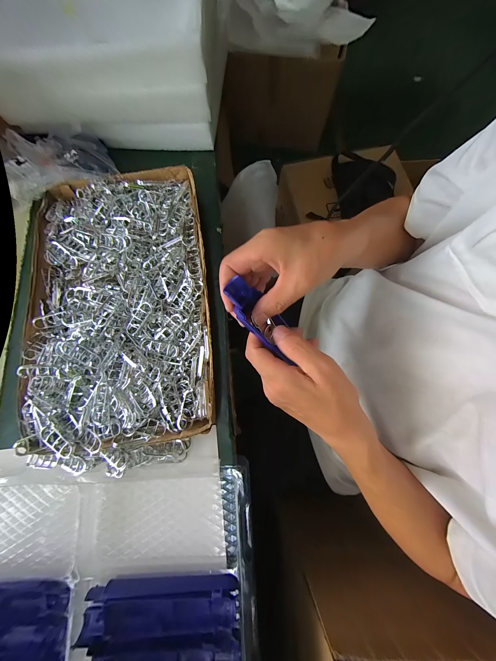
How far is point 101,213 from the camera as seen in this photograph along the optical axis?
15.22 inches

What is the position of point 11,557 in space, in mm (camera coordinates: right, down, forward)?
(-301, 290, 294)

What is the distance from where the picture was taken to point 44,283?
1.201ft

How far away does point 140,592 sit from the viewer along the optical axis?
10.52 inches

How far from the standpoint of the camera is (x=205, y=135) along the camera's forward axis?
420mm

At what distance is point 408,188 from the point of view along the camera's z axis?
0.609 metres

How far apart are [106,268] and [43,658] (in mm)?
482

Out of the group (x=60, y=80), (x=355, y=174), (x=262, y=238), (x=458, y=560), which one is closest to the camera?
(x=262, y=238)

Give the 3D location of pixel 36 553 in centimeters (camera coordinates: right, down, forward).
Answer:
(-26.9, 28.4, 29.3)

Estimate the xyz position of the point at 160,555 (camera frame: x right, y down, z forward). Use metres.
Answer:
(-0.112, 0.287, 0.294)

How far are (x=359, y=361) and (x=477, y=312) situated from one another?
5.22 inches

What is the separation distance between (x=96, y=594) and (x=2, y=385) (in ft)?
1.036

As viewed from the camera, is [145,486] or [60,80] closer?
[145,486]

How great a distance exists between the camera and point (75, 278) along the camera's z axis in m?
0.381

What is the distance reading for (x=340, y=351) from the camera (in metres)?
0.349

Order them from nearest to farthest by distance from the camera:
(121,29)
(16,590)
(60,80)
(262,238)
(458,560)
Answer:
(262,238)
(458,560)
(16,590)
(60,80)
(121,29)

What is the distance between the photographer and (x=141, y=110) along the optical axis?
38.9cm

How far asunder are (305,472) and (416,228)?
484 millimetres

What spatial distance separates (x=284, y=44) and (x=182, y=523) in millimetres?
1619

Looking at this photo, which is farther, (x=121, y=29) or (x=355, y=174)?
(x=355, y=174)

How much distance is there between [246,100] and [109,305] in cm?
131.9

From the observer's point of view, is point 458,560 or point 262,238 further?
point 458,560

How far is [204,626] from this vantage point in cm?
25.7
